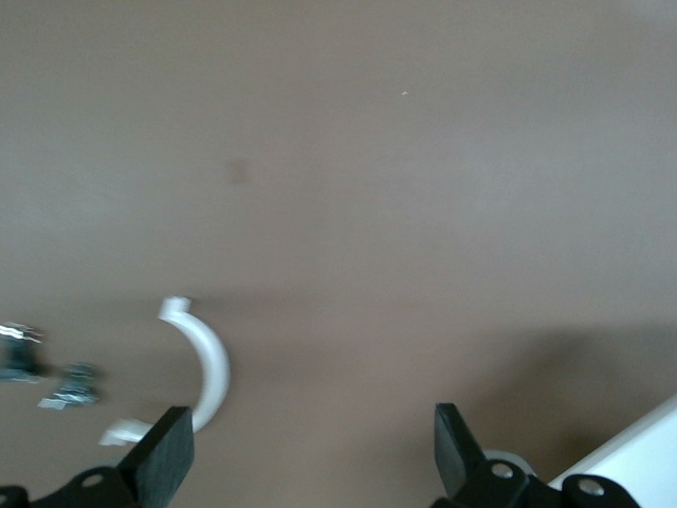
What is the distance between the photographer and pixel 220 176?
0.480 metres

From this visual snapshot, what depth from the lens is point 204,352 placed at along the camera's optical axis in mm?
487

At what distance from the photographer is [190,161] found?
0.479 meters

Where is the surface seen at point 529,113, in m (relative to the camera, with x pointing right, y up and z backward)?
(0.219, 0.169, -0.475)

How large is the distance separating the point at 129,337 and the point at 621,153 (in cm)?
62.5

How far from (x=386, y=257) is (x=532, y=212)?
0.181 m

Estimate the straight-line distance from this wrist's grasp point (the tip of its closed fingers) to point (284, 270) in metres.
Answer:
0.332

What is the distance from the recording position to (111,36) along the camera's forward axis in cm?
47.0

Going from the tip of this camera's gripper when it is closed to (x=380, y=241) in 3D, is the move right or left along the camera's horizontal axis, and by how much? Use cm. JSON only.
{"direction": "right", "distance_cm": 5.6}

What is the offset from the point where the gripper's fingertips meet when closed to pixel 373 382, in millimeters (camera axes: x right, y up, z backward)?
(49, -88, -332)

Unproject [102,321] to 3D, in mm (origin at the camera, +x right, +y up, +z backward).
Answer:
(-290, -75, -492)

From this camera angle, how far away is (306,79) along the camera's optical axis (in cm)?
47.3

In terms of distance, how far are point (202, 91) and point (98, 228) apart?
203 millimetres

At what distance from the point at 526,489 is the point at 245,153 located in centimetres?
44.8

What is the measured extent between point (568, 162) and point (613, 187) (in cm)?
6.1

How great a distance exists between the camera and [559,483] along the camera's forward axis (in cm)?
34.9

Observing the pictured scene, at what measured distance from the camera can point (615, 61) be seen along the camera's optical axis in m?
0.471

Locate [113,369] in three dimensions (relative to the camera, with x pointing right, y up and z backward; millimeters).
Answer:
(-278, -135, -495)

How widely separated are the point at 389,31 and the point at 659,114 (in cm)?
32.9

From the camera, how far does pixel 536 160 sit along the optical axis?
18.85 inches

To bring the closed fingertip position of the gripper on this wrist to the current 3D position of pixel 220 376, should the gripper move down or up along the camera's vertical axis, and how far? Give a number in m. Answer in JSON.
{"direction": "down", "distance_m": 0.079}

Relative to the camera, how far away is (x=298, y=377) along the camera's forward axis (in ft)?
1.628
